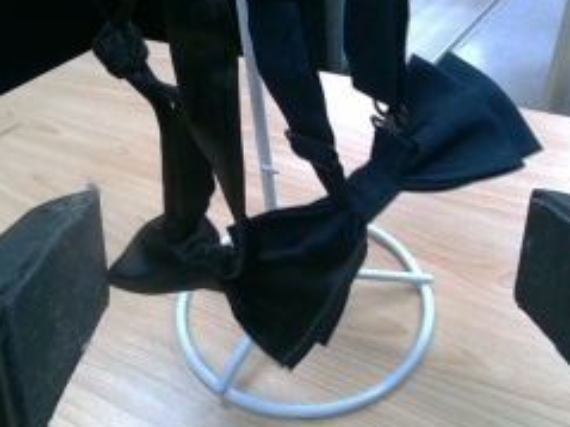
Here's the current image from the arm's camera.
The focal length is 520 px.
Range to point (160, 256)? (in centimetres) 19.1
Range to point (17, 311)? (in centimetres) 6.6
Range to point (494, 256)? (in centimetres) 29.8
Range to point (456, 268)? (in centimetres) 29.4
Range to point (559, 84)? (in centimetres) 146.3
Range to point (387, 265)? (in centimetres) 29.8
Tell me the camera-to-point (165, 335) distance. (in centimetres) 27.5
